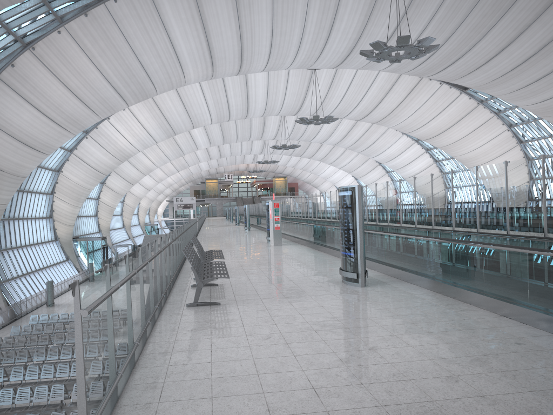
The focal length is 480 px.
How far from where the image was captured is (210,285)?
31.4 feet

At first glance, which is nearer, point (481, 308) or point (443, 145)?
point (481, 308)

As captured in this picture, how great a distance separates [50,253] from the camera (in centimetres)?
4432

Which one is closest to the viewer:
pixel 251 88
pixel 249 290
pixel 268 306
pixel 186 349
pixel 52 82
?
pixel 186 349

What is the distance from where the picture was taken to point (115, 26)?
83.4 feet

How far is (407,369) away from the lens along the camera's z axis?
4311mm

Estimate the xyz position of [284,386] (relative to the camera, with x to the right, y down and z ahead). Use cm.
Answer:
(7, 150, 401)

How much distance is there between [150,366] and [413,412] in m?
2.55

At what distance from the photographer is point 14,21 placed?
22.1 meters

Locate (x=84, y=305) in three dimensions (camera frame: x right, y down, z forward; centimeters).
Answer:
(-135, 68, 336)

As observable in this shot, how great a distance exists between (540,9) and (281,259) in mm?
25107

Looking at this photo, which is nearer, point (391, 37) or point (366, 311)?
point (366, 311)

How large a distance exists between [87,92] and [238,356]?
2719cm

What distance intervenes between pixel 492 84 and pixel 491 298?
34297 mm

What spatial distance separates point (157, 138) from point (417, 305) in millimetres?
45061

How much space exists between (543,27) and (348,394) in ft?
108

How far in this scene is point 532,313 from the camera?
563cm

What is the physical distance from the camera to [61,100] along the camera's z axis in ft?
91.6

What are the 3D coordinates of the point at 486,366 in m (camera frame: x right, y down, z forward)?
(1.89, 1.43, 4.32)

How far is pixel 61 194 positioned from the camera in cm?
4574

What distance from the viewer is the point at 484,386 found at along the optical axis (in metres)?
3.87

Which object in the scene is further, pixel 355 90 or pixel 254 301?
pixel 355 90

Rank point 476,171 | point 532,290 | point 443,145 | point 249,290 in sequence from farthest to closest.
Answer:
point 443,145
point 476,171
point 249,290
point 532,290
